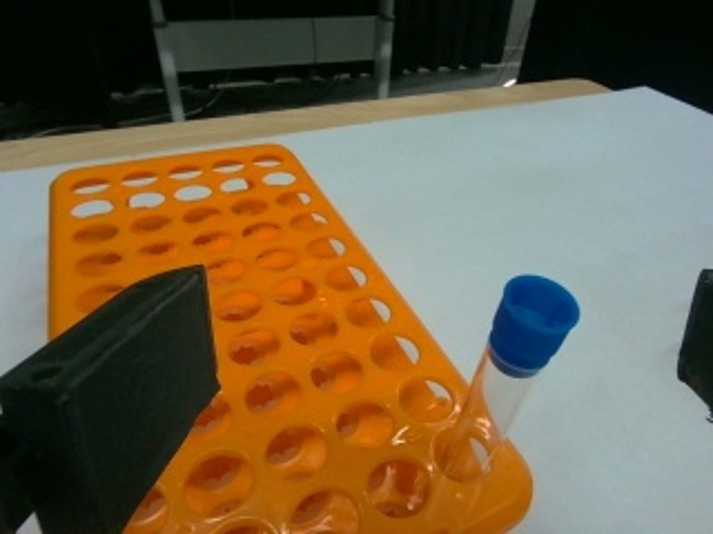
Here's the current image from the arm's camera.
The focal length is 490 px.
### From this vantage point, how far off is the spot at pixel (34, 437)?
59 mm

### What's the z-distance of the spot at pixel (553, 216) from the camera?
342 mm

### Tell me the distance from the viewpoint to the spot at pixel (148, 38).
1935 mm

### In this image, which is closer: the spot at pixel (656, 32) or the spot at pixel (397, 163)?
The spot at pixel (397, 163)

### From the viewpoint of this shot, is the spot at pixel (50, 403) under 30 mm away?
No

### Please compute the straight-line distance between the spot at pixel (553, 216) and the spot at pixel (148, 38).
2032 mm

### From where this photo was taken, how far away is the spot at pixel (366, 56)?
1829 mm

